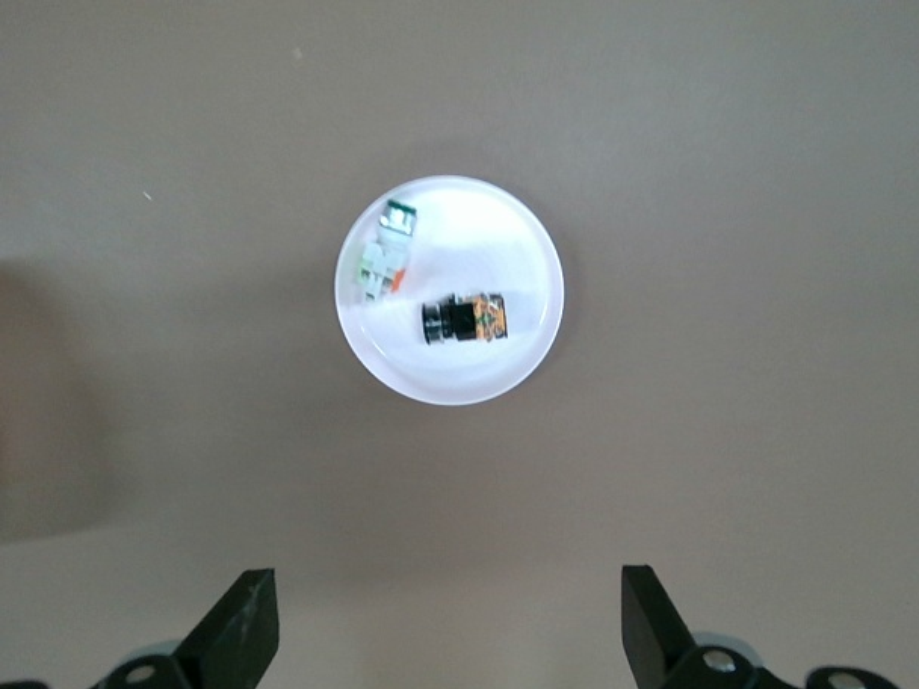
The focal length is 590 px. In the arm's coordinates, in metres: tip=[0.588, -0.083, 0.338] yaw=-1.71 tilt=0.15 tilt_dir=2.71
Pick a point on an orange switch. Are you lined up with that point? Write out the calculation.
Orange switch: at (466, 321)
Spot straight below the gripper: (486, 337)
Error right in the picture ≈ -0.016 m
Error up in the picture ≈ 0.014 m
Picture right, in the arm's axes = (cos(yaw), sin(yaw)) = (cos(-1.71), sin(-1.71)) = (-0.139, -0.990)
Picture up, in the arm's axes = (-sin(yaw), cos(yaw)) = (0.990, -0.139)
Move = error right * picture right + error up * picture up = -0.016 * (-0.139, -0.990) + 0.014 * (0.990, -0.139) = (0.016, 0.014) m
Goal = tip + move = (0.588, -0.083) + (0.016, 0.014) = (0.604, -0.069) m
Length of the move = sqrt(0.016^2 + 0.014^2) = 0.021 m
Lined up (within 0.02 m)? 0.021 >= 0.02, so no
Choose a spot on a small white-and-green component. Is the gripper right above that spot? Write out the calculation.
Small white-and-green component: at (386, 262)
Spot straight below the gripper: (486, 337)
Error right in the picture ≈ -0.075 m
Error up in the picture ≈ 0.062 m
Picture right, in the arm's axes = (cos(yaw), sin(yaw)) = (cos(-1.71), sin(-1.71)) = (-0.139, -0.990)
Picture up, in the arm's axes = (-sin(yaw), cos(yaw)) = (0.990, -0.139)
Move = error right * picture right + error up * picture up = -0.075 * (-0.139, -0.990) + 0.062 * (0.990, -0.139) = (0.072, 0.066) m
Goal = tip + move = (0.588, -0.083) + (0.072, 0.066) = (0.660, -0.017) m
Length of the move = sqrt(0.072^2 + 0.066^2) = 0.098 m
Lined up (within 0.02 m)? 0.098 >= 0.02, so no
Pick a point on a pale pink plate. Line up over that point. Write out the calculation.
Pale pink plate: at (454, 390)
Spot straight below the gripper: (486, 337)
Error right in the picture ≈ -0.029 m
Error up in the picture ≈ -0.050 m
Picture right, in the arm's axes = (cos(yaw), sin(yaw)) = (cos(-1.71), sin(-1.71)) = (-0.139, -0.990)
Picture up, in the arm's axes = (-sin(yaw), cos(yaw)) = (0.990, -0.139)
Move = error right * picture right + error up * picture up = -0.029 * (-0.139, -0.990) + (-0.050) * (0.990, -0.139) = (-0.045, 0.036) m
Goal = tip + move = (0.588, -0.083) + (-0.045, 0.036) = (0.543, -0.047) m
Length of the move = sqrt((-0.045)^2 + 0.036^2) = 0.058 m
Already lined up (within 0.02 m)? 0.058 >= 0.02, so no
